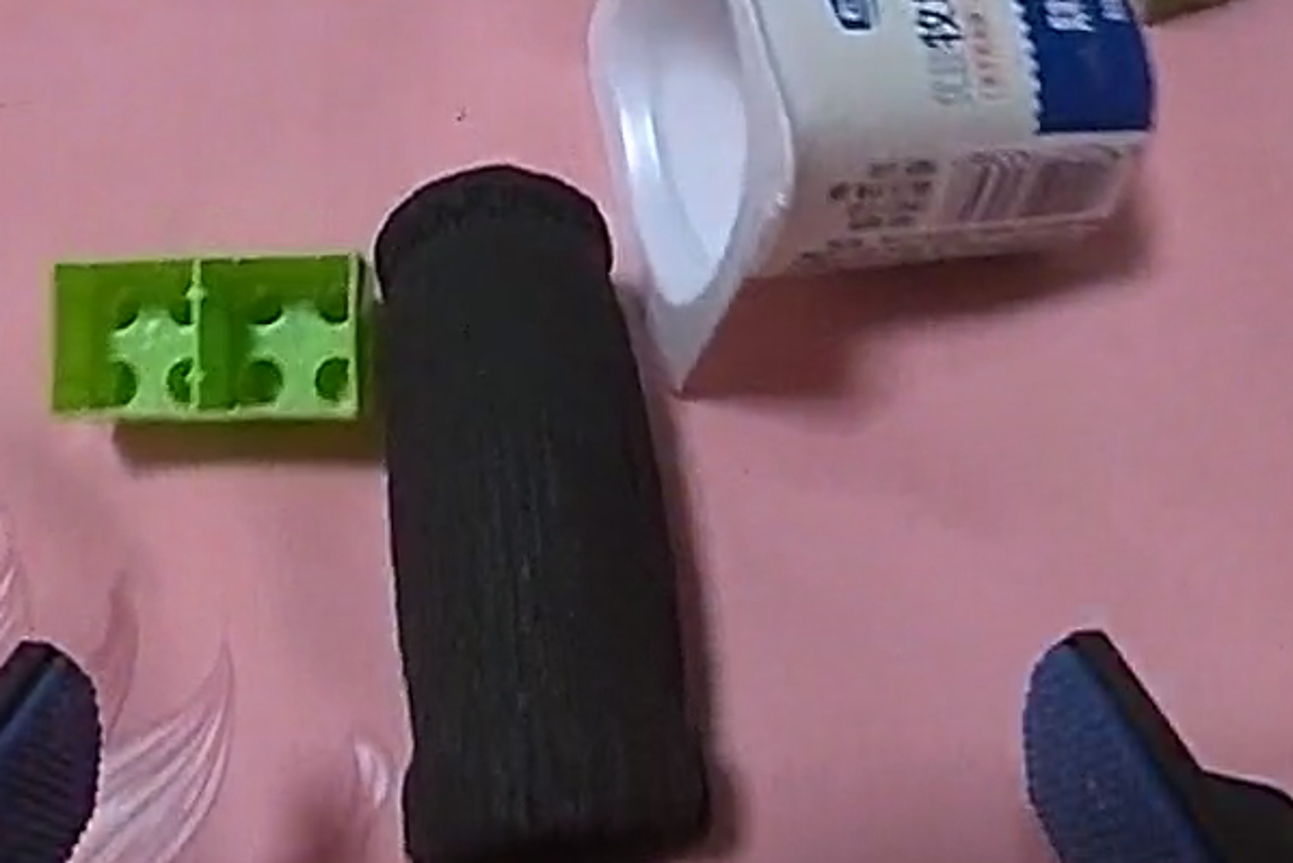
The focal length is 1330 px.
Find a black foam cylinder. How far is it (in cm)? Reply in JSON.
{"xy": [561, 760], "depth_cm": 12.8}
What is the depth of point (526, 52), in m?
0.207
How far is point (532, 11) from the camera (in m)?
0.211
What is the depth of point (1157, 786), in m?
0.088
